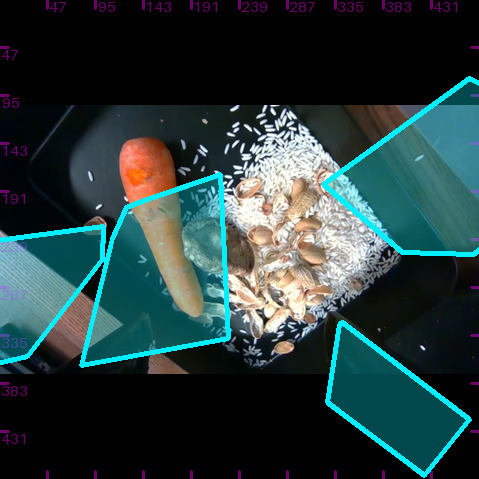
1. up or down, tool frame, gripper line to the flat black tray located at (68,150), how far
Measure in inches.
Approximately 2.2 in up.
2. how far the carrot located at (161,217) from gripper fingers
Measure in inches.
My estimate: 3.5 in.
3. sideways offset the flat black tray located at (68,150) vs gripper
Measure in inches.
Close to 4.6 in to the left.
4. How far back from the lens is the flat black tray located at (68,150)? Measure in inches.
That's 6.5 in.
